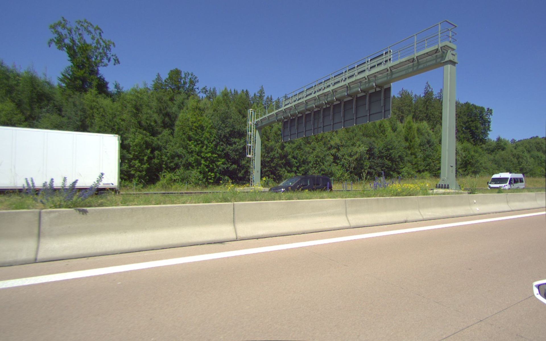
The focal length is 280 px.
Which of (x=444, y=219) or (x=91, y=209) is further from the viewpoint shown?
(x=444, y=219)

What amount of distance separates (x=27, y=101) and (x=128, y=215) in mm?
36801

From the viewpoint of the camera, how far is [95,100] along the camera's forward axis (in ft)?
112

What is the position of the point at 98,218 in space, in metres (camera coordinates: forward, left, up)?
(5.13, 3.24, -0.81)

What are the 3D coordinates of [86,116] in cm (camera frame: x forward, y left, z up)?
(3219, 2169, 614)

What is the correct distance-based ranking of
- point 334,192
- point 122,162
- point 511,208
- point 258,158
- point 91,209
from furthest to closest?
point 258,158 → point 122,162 → point 511,208 → point 334,192 → point 91,209

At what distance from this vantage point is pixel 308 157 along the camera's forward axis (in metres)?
45.6

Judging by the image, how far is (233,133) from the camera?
128ft

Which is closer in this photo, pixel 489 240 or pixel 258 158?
pixel 489 240

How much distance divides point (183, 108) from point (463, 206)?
35555 mm

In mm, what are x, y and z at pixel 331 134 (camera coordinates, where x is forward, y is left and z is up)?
(50906, -10284, 6658)

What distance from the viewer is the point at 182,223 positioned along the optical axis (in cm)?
580

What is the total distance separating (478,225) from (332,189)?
455cm

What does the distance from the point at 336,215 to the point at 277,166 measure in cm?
3229

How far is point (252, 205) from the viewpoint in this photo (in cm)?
677

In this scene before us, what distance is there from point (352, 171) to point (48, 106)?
4253 centimetres

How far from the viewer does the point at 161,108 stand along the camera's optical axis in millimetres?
40256

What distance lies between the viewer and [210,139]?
37.4 meters

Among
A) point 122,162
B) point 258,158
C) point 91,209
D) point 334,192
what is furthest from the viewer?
point 258,158

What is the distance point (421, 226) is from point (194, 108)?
3475 cm

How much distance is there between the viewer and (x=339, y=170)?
4656cm

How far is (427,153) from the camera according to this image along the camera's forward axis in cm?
6012

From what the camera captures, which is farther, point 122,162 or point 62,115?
point 62,115
